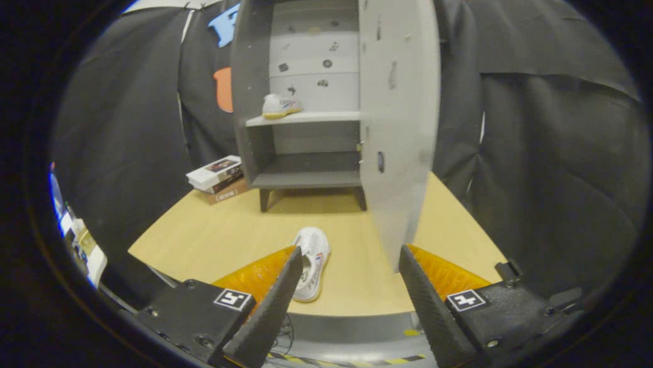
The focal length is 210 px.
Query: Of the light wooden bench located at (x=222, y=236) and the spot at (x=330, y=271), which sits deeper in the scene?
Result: the light wooden bench located at (x=222, y=236)
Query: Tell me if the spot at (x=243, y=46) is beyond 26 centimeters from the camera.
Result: yes
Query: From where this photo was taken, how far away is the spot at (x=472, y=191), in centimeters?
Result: 106.4 centimeters
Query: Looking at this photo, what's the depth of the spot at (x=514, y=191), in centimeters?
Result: 70.8 centimeters
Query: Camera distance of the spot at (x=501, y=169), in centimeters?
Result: 79.2 centimeters
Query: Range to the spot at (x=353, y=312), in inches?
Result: 12.1 inches
